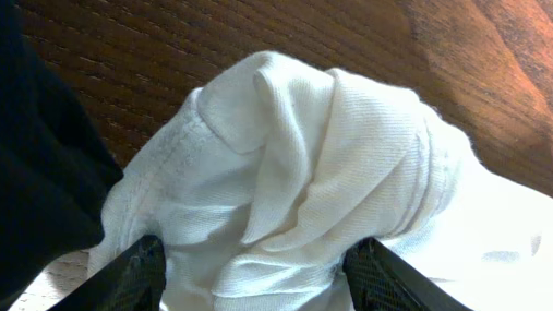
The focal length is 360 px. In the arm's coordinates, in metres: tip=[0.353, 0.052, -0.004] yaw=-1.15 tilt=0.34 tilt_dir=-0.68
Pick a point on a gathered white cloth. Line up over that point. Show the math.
Gathered white cloth: pixel (303, 160)
Going straight down, the gripper lands at: (252, 252)
Gap right in the picture ≈ 0.007 m
Gap up in the picture ≈ 0.031 m
Picture right, in the arm's axes = (cos(yaw), sin(yaw)) = (cos(-1.15), sin(-1.15)) = (0.408, -0.913)
Picture up, in the arm's axes = (-sin(yaw), cos(yaw)) = (0.913, 0.408)
Move = gap right × picture right + gap up × picture up = 0.007 × (0.408, -0.913) + 0.031 × (0.913, 0.408) = (0.031, 0.006) m
New position = tip + move = (0.353, 0.052) + (0.031, 0.006) = (0.384, 0.058) m
Distance to move = √(0.031² + 0.006²) = 0.032 m
Lined up before the move (within 0.02 m)? 0.032 ≥ 0.02, so no
